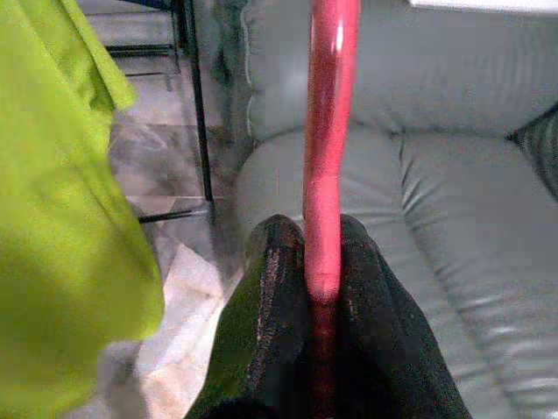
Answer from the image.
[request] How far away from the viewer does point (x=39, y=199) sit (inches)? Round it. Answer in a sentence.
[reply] Seen from the camera, point (x=39, y=199) lies at a depth of 12 in.
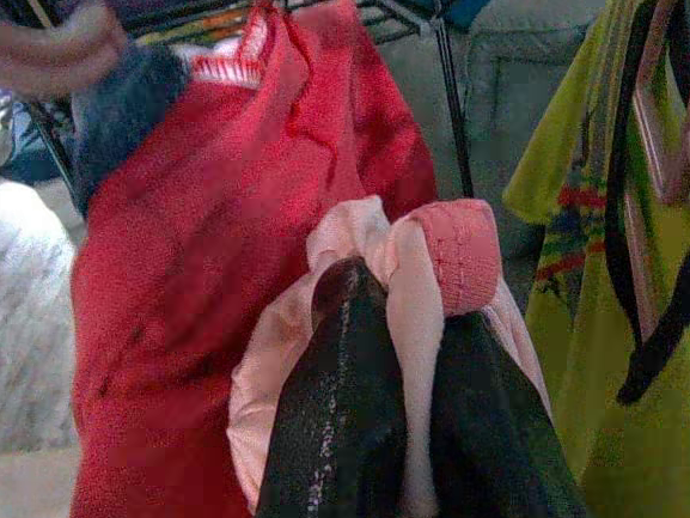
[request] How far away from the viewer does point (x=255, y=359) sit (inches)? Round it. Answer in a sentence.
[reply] Seen from the camera, point (x=255, y=359) lies at a depth of 5 in.
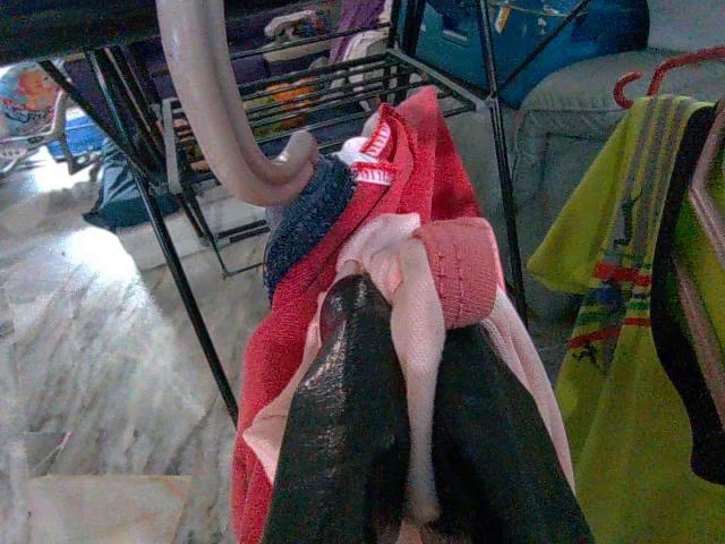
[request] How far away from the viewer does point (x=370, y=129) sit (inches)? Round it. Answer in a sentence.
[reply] Seen from the camera, point (x=370, y=129) lies at a depth of 6 in.
